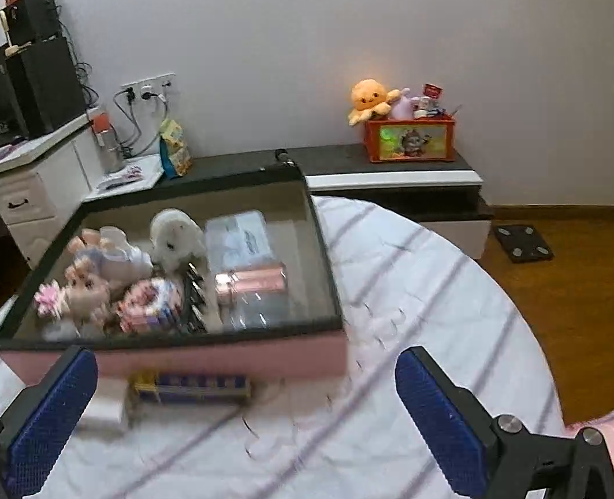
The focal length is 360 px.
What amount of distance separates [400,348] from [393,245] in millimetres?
125

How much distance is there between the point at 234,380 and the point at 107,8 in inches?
60.26

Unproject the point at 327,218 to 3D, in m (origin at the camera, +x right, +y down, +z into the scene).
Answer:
(0.023, -0.035, 0.402)

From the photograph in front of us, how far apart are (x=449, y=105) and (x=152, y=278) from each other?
1.408 meters

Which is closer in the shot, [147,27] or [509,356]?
[509,356]

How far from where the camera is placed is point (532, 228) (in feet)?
4.993

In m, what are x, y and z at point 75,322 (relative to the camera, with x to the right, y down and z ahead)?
(-0.197, 0.065, 0.256)

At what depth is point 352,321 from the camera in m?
0.280

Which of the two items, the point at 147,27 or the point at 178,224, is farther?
the point at 147,27

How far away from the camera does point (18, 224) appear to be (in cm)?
102.1

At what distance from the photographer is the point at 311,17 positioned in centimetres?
113.5

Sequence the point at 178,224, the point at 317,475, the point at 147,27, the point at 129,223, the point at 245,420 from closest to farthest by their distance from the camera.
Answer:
the point at 317,475, the point at 245,420, the point at 178,224, the point at 129,223, the point at 147,27

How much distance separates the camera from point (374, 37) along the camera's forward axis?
1.178m

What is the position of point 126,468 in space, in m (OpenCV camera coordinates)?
(-0.112, 0.147, 0.181)

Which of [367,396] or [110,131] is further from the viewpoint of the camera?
[110,131]

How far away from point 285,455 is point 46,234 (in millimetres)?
1295

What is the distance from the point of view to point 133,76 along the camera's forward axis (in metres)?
1.231

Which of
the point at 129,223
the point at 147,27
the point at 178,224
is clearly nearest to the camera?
the point at 178,224

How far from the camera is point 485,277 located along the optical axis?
308 millimetres

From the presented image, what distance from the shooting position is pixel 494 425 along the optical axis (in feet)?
0.230

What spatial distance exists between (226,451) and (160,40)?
57.00 inches

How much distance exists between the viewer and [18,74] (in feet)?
2.836

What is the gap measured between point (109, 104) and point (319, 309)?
4.861 ft
